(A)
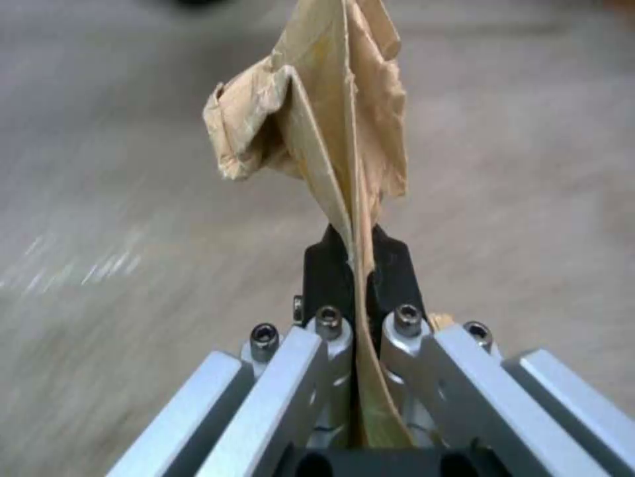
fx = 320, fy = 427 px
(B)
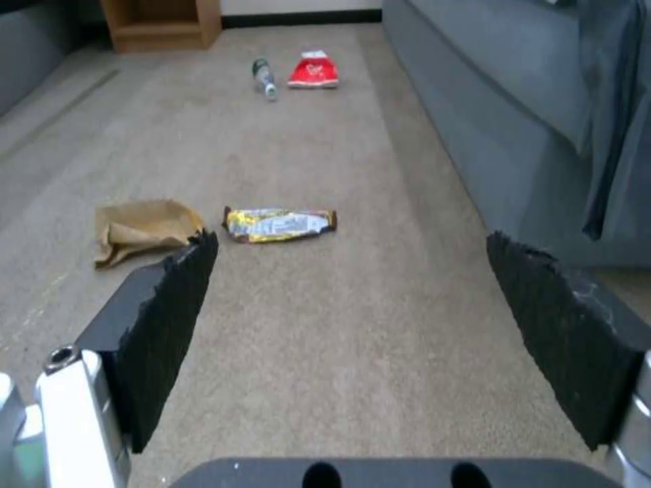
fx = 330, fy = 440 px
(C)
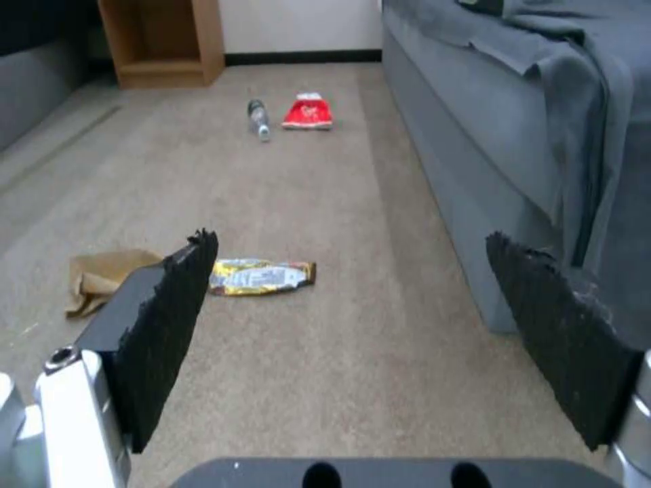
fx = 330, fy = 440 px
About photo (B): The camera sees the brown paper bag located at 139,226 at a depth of 53.4 centimetres.
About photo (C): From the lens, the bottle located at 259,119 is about 101.6 centimetres away.
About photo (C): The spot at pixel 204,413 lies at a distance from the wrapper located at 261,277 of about 20.0 centimetres.
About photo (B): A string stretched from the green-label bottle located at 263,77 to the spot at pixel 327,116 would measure 24.6 centimetres.
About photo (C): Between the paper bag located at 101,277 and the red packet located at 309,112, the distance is 71.4 centimetres.
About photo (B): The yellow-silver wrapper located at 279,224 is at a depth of 57.9 centimetres.
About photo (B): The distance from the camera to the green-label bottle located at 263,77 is 100.4 centimetres.
